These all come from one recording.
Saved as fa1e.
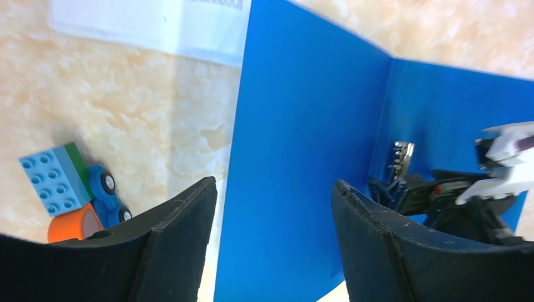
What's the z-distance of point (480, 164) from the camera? Somewhere near 220 mm.
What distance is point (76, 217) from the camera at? That's 268 mm.
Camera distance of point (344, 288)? Around 406 mm.
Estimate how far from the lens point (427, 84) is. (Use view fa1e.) Depth: 354 mm.
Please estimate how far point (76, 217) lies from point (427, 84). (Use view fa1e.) Close to 436 mm.
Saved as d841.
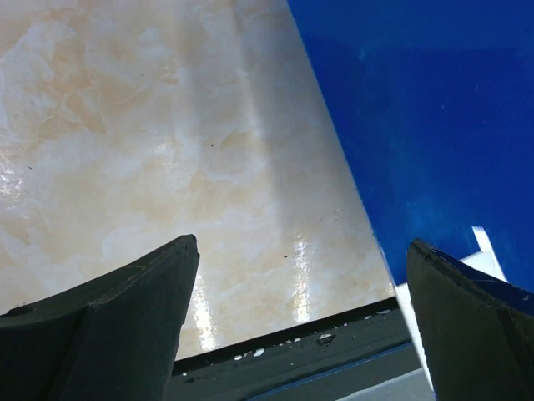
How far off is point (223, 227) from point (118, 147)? Straight line: 82 mm.
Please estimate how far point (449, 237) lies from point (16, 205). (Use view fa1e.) The distance is about 423 mm.
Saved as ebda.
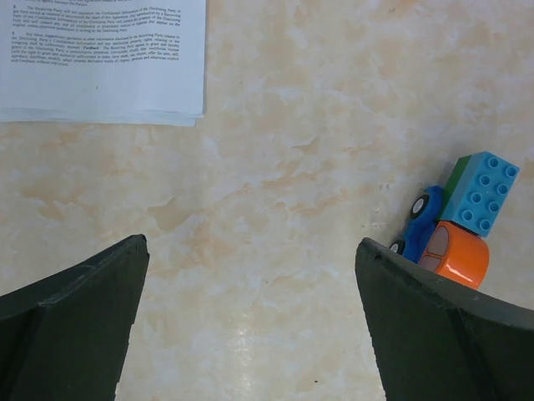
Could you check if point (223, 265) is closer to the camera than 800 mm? Yes
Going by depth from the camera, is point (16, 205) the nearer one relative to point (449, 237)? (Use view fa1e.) No
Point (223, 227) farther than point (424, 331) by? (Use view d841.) Approximately 122 mm.
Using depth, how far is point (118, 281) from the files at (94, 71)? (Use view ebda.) Somewhere around 292 mm.
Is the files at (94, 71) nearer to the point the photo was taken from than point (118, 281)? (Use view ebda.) No
